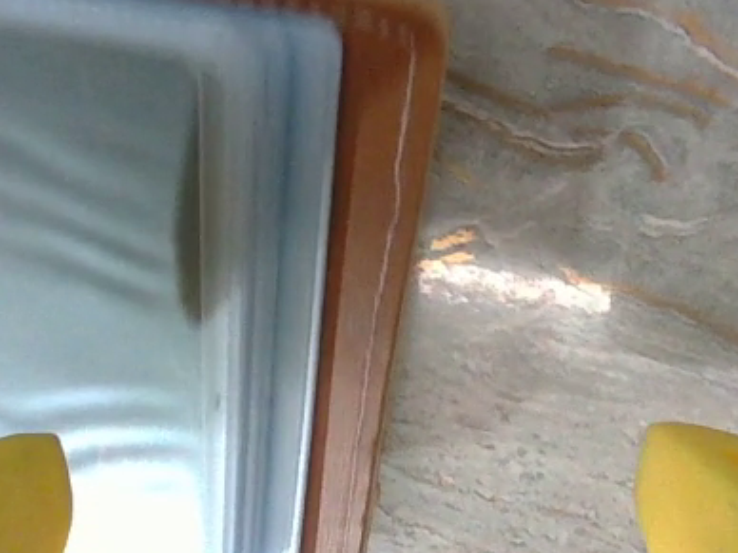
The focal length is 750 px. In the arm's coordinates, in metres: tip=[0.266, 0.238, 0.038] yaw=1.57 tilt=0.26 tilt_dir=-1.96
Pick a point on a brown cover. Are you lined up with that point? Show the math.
Brown cover: at (394, 38)
Going straight down, the gripper lands at: (386, 365)
Error right in the image ~ 0.001 m
Error up in the image ~ 0.051 m
Image right, in the arm's axes = (cos(yaw), sin(yaw)) = (cos(1.57), sin(1.57)) = (0.001, 1.000)
Image up, in the arm's axes = (-sin(yaw), cos(yaw)) = (-1.000, 0.001)
Move = error right * image right + error up * image up = 0.001 * (0.001, 1.000) + 0.051 * (-1.000, 0.001) = (-0.051, 0.001) m
Target = tip + move = (0.266, 0.238) + (-0.051, 0.001) = (0.215, 0.239) m
Distance to move = sqrt((-0.051)**2 + 0.001**2) = 0.051 m
Lined up (within 0.02 m)? 0.051 >= 0.02, so no
